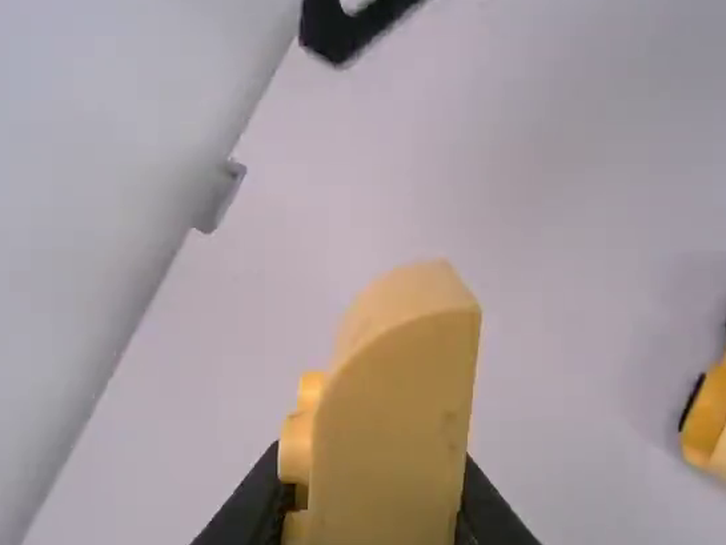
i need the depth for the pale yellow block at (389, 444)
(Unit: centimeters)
I'd estimate 6.5 centimeters.
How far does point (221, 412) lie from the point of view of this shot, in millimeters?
Maybe 361 millimeters.
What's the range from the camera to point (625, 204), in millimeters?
Point (625, 204) sits about 273 millimeters away.
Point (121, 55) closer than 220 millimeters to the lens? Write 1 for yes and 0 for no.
0
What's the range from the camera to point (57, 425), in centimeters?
Around 43.9 centimeters.
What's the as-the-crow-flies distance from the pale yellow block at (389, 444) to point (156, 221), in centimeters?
Looks like 43.2 centimeters.
